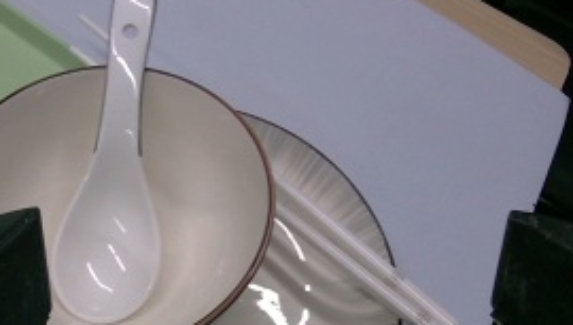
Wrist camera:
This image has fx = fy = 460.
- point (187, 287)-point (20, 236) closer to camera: Point (20, 236).
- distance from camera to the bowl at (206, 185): 20.5 centimeters.
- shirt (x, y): Not in frame.
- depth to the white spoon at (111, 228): 18.5 centimeters.
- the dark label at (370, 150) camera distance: No dark label visible.
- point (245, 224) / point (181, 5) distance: 20.7 centimeters.
